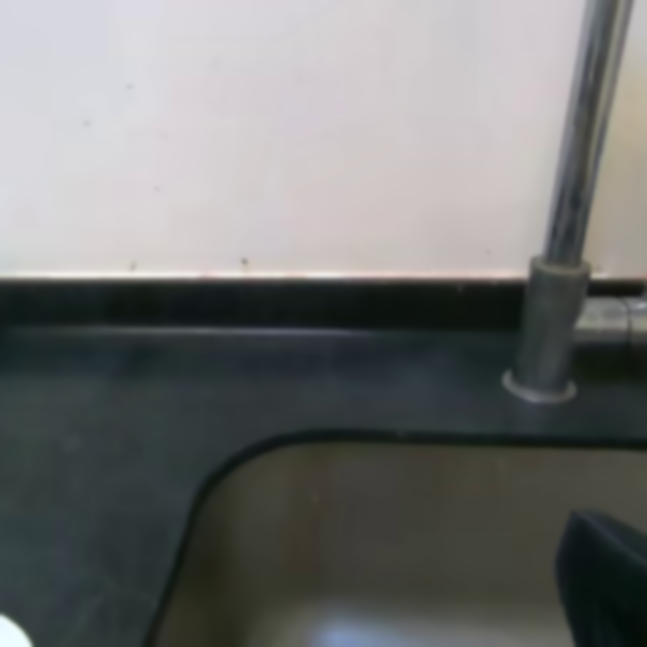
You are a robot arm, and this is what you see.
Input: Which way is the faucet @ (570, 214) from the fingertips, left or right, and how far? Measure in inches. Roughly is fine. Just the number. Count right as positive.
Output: 7
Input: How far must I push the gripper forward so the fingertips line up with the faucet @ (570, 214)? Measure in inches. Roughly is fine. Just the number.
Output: 11
